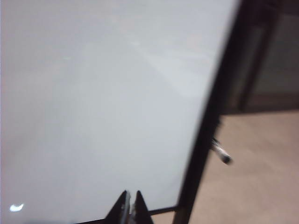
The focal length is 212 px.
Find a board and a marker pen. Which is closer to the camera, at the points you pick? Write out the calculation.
Board: at (102, 102), depth ≈ 32.4 cm
Marker pen: at (222, 154), depth ≈ 40.1 cm
Compare the depths: 32.4 < 40.1
Closer to the camera: board
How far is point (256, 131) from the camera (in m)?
2.289
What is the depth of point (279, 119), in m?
2.614
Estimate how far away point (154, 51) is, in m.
0.309
